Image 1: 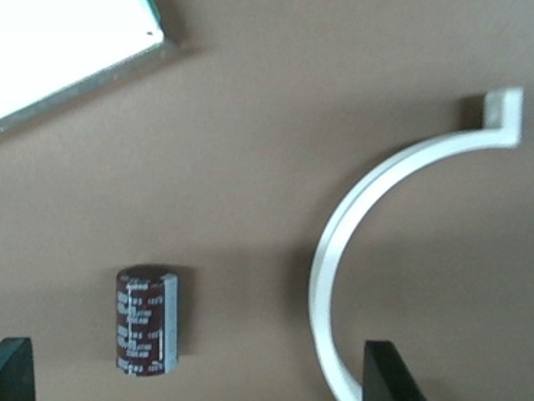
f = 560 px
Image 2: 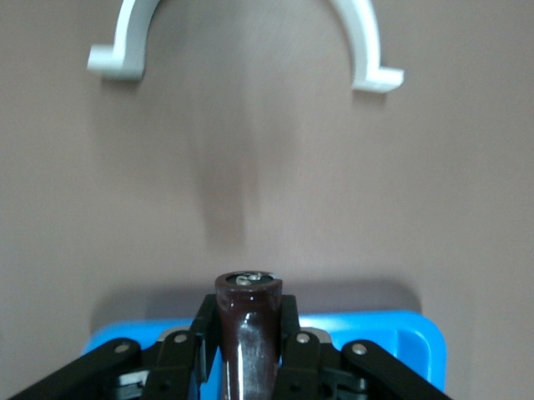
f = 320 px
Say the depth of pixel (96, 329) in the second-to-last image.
0.292 m

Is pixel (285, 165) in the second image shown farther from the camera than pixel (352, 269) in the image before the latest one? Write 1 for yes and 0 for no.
0

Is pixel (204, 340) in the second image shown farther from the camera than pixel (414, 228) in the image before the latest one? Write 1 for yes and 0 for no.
0

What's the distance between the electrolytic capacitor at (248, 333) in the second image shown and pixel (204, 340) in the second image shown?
0.018 m

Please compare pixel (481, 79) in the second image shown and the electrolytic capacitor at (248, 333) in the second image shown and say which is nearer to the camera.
the electrolytic capacitor at (248, 333) in the second image shown

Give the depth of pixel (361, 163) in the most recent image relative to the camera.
0.239 m

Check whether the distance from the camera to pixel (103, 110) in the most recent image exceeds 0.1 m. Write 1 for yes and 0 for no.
1

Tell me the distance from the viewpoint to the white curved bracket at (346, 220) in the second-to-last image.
0.256 m

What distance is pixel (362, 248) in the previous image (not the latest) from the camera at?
0.284 m

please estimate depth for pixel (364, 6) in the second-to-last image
0.264 m

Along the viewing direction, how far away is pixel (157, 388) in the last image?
0.085 m

